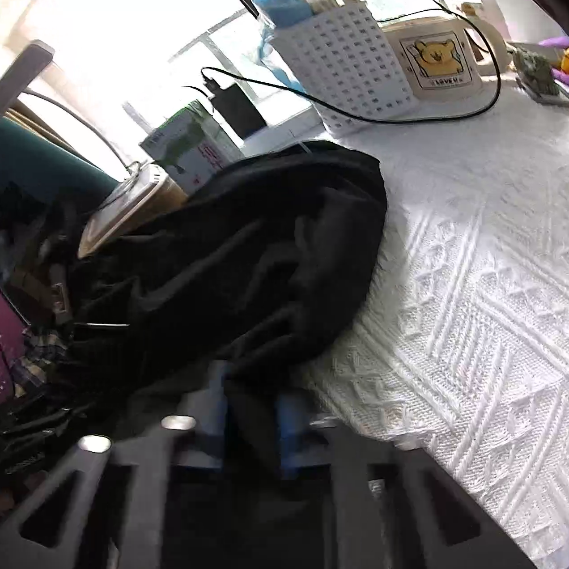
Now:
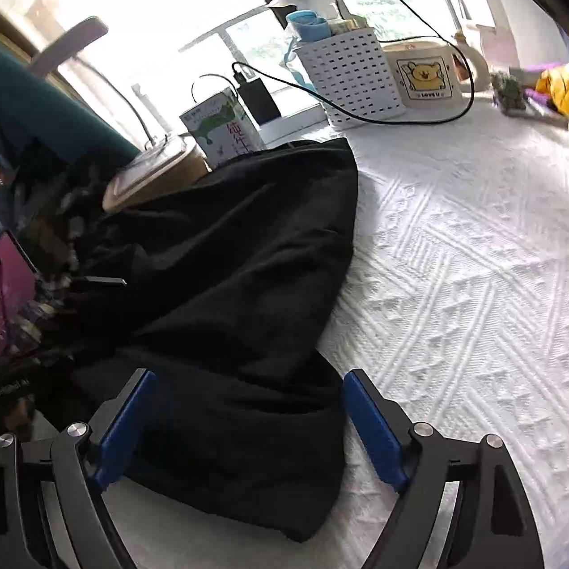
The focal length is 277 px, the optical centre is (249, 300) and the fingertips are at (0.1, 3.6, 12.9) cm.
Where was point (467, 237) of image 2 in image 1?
[533, 315]
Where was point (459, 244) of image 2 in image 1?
[522, 329]
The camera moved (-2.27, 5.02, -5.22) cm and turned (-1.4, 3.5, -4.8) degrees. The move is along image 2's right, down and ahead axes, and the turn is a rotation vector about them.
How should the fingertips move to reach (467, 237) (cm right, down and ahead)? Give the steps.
Same point in image 1: (533, 315)
Lens distortion: too large to triangulate
Depth ≈ 12.2 cm
Right of the camera ≈ 12.8 cm
Down from the camera ≈ -3.7 cm
Offset = (right, down, depth) - fingertips = (12.8, -3.7, 12.2) - (0.1, 3.6, 12.9) = (12.7, -7.3, -0.7) cm
Between the fingers? no
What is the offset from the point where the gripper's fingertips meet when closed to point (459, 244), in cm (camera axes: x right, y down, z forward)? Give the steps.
Same point in image 1: (522, 329)
Lens distortion: too large to triangulate
Depth ≈ 12.3 cm
Right of the camera ≈ 12.1 cm
Down from the camera ≈ -3.2 cm
Offset = (right, down, depth) - fingertips = (12.1, -3.2, 12.3) - (0.1, 3.6, 12.9) = (12.0, -6.8, -0.6) cm
Between the fingers? no
